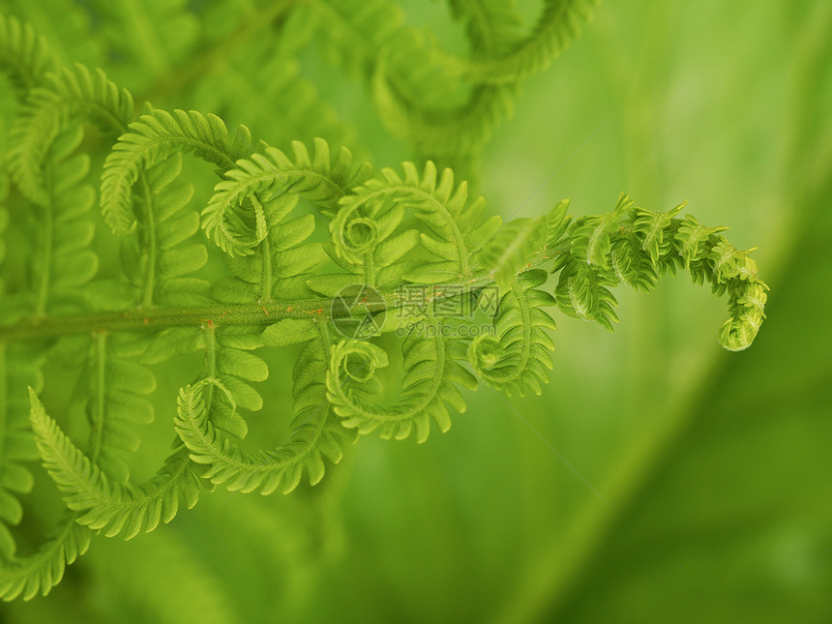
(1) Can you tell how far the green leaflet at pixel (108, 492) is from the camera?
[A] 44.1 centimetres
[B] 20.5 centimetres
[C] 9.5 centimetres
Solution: B
